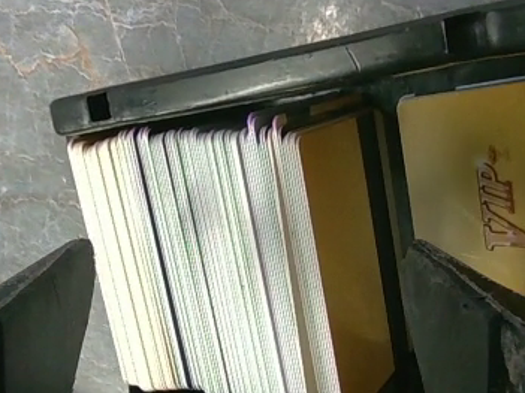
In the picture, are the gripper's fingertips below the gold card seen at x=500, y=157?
Yes
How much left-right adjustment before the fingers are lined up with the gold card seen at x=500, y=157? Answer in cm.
Right 7.8 centimeters
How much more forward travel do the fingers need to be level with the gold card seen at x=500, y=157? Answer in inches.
1.5 inches
